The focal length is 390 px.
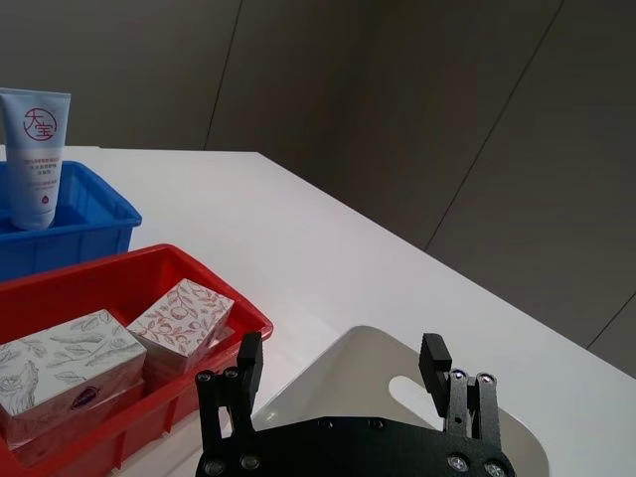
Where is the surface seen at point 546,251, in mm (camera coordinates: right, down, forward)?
(1199, 66, 2033)

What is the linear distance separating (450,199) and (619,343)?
1098 millimetres

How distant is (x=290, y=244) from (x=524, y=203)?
175.4 centimetres

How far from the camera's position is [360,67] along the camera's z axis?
8.072 ft

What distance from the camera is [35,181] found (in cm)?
47.5

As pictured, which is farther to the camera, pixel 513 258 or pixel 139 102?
pixel 513 258

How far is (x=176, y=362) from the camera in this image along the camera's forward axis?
335 mm

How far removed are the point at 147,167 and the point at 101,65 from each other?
789mm

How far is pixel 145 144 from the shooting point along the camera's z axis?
1634mm

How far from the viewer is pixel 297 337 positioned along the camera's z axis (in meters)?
0.523

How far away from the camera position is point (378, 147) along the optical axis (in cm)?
248.3

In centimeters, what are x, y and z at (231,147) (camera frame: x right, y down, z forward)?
(-43.9, -46.9, 200.1)

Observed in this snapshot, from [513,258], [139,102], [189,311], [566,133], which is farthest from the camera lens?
[513,258]

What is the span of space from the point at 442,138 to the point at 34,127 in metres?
2.133

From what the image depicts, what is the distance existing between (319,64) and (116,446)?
2199 mm

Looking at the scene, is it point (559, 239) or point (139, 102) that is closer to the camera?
point (139, 102)

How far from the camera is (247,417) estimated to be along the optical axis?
0.449 feet

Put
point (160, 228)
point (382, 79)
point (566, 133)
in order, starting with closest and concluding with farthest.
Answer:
point (160, 228) → point (566, 133) → point (382, 79)

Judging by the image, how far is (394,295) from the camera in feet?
2.350

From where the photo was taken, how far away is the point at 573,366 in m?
0.720

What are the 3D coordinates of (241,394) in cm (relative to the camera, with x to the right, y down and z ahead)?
(-2.7, 5.6, 14.2)

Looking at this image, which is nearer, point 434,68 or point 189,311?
point 189,311

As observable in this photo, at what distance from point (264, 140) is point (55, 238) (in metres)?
1.826
